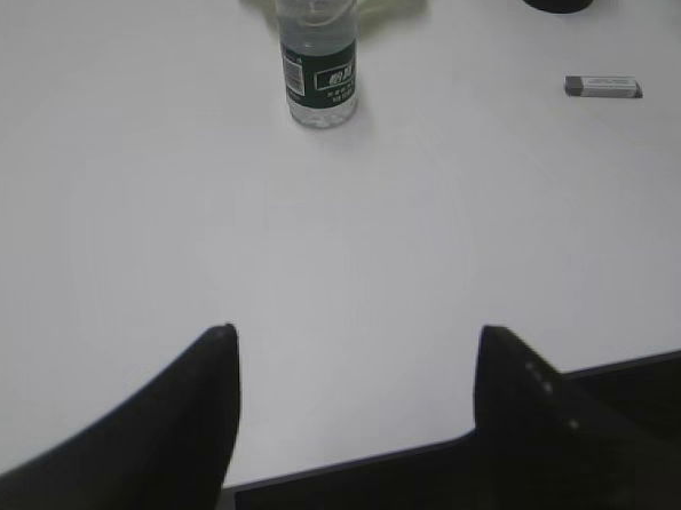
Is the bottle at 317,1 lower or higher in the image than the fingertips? higher
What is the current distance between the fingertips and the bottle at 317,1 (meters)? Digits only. 0.324
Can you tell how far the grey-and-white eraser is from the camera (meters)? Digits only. 0.485
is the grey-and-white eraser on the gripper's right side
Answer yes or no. yes
